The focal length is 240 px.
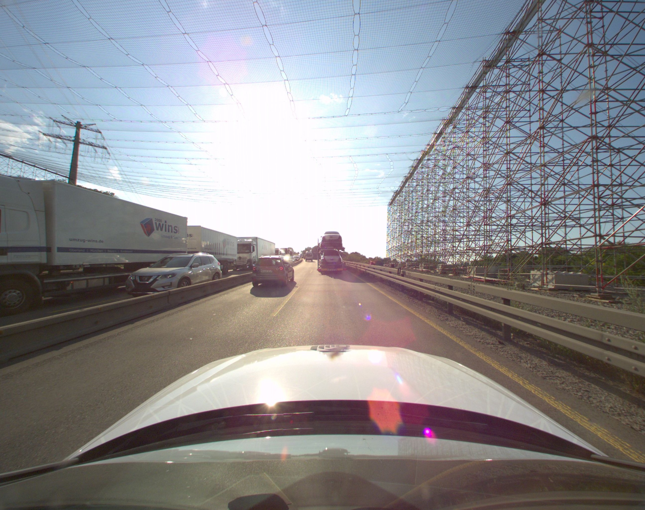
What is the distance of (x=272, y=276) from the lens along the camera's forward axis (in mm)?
11202

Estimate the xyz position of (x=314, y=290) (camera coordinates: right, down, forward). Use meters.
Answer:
(-0.54, 1.63, 10.75)

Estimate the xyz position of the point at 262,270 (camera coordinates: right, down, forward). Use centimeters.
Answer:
(-301, 78, 1120)

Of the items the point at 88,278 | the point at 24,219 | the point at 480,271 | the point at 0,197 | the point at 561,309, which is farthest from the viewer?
the point at 480,271

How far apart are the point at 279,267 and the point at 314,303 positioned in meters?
4.23

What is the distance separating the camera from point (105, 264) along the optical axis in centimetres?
942

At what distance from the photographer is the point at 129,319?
5.79m

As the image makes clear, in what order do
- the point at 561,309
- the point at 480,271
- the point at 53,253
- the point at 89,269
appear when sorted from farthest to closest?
1. the point at 480,271
2. the point at 89,269
3. the point at 53,253
4. the point at 561,309

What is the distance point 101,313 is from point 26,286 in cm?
409

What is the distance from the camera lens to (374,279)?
15204mm

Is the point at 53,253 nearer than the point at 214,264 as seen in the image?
Yes

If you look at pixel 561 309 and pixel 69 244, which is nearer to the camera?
pixel 561 309

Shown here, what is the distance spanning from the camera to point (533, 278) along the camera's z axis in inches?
549

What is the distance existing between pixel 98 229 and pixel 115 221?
85cm

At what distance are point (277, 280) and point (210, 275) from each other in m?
3.16

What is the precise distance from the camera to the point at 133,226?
35.3 feet

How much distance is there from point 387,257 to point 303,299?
180 feet

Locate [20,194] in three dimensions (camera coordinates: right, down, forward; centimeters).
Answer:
(-870, -164, 685)

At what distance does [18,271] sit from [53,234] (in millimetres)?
1409

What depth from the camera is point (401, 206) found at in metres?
48.7

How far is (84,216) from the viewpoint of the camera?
8528 mm

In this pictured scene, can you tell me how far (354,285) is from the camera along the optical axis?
12.4 metres

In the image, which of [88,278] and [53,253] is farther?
[88,278]
